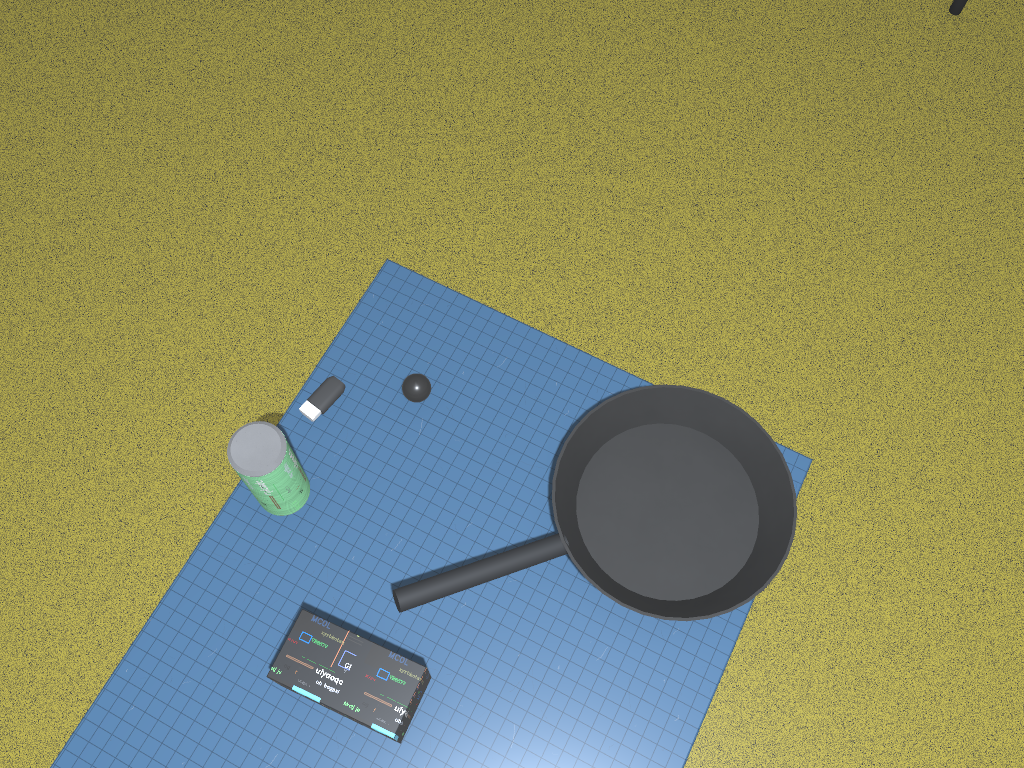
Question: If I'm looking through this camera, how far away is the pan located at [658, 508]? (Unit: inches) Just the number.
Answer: 39.5

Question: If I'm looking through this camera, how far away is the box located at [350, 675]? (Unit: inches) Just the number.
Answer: 34.1

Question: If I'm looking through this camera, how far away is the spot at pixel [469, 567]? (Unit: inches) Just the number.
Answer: 36.2

